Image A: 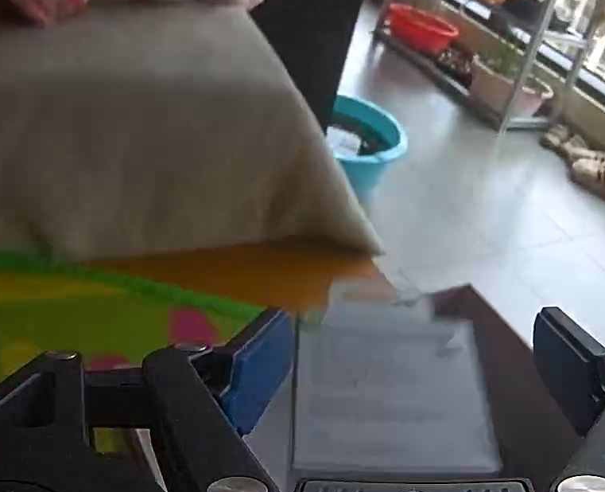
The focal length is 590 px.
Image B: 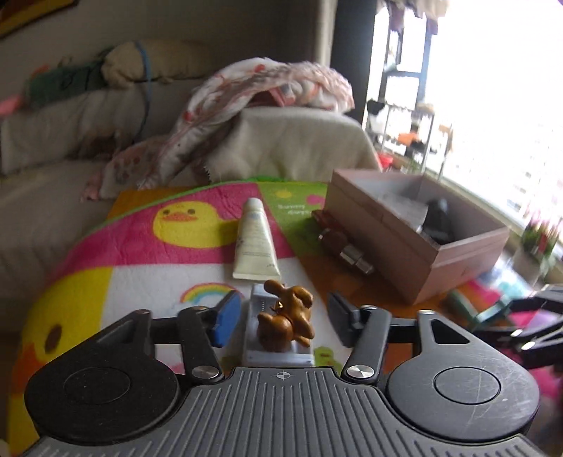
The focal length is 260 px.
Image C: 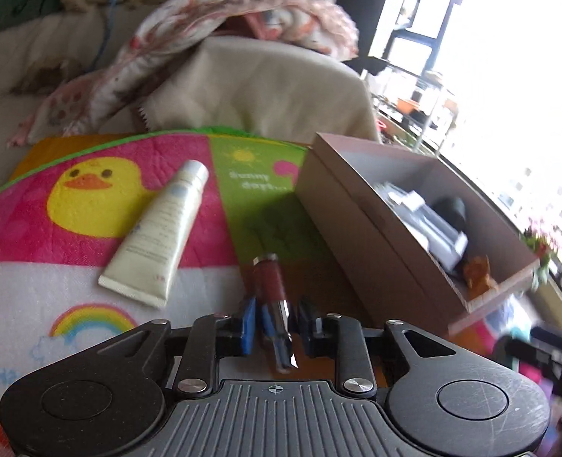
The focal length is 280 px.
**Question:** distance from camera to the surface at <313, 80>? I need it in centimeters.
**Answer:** Somewhere near 36 centimeters.

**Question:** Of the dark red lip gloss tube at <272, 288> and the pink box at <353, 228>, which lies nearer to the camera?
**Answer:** That's the dark red lip gloss tube.

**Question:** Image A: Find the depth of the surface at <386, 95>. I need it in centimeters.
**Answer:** 211 centimeters from the camera.

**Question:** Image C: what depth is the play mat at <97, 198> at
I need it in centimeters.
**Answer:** Roughly 20 centimeters.

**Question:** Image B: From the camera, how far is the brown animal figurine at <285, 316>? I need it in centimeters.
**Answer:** Roughly 17 centimeters.

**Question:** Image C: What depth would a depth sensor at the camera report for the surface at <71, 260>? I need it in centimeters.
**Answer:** Approximately 15 centimeters.

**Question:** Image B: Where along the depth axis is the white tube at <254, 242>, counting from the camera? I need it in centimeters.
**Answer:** 27 centimeters.

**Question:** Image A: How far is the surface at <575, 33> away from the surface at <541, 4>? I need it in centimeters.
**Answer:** They're about 25 centimeters apart.

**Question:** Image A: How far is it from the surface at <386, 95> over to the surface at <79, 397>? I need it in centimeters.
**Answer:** That's roughly 213 centimeters.

